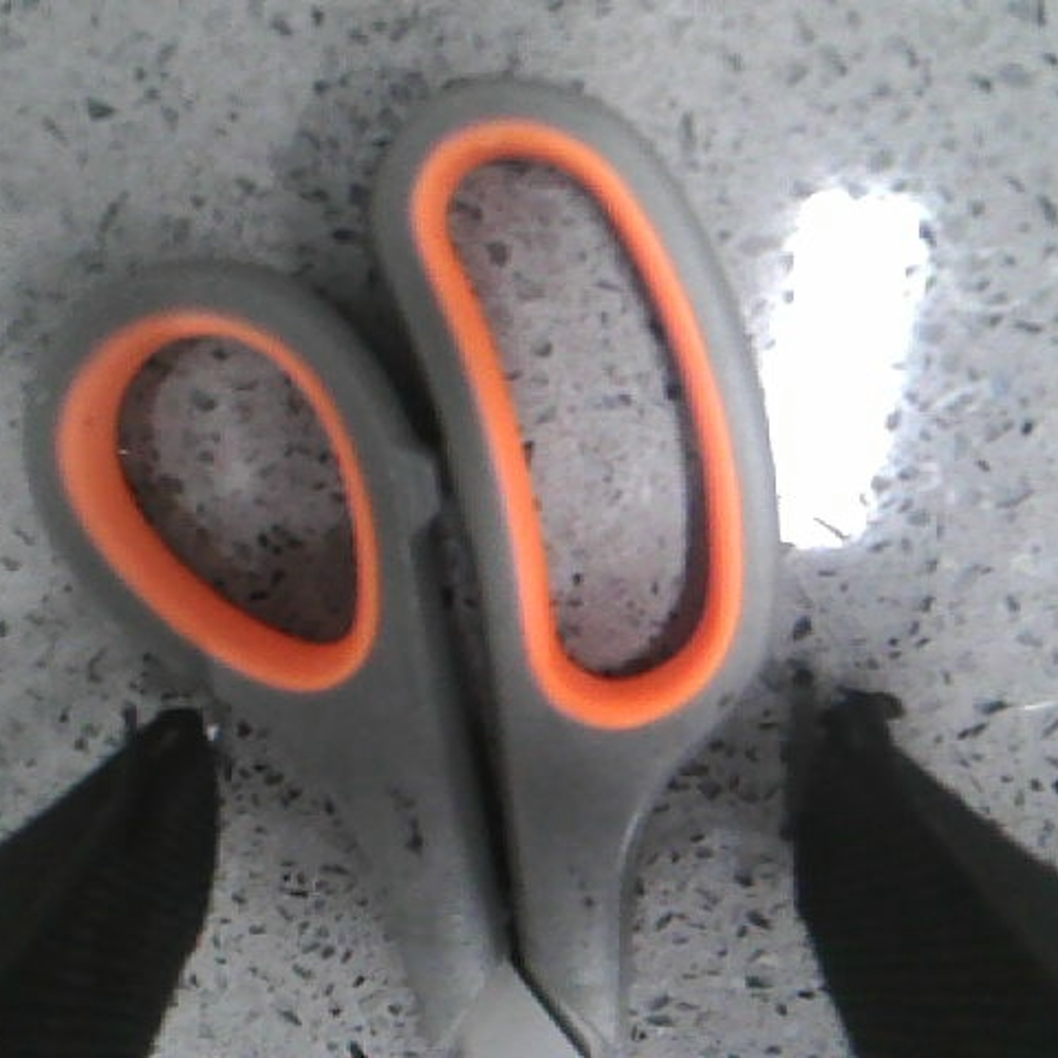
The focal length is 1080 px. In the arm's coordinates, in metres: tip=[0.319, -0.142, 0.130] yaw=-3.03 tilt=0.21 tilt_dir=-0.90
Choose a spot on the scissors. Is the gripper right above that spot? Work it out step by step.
Scissors: pixel (567, 803)
Going straight down, the gripper lands at: (511, 794)
Gap right in the image: about 0.006 m
Gap up in the image: about -0.001 m
Image right, in the arm's axes = (cos(yaw), sin(yaw)) = (cos(-3.03), sin(-3.03)) = (-0.994, -0.111)
Image up, in the arm's axes = (-sin(yaw), cos(yaw)) = (0.111, -0.994)
Move = gap right * image right + gap up * image up = 0.006 * (-0.994, -0.111) + (-0.001) * (0.111, -0.994) = (-0.006, 0.000) m
Target = tip + move = (0.319, -0.142) + (-0.006, 0.000) = (0.313, -0.142) m
Length of the move = sqrt((-0.006)^2 + 0.000^2) = 0.006 m
Lined up (within 0.02 m)? 0.006 < 0.02, so yes
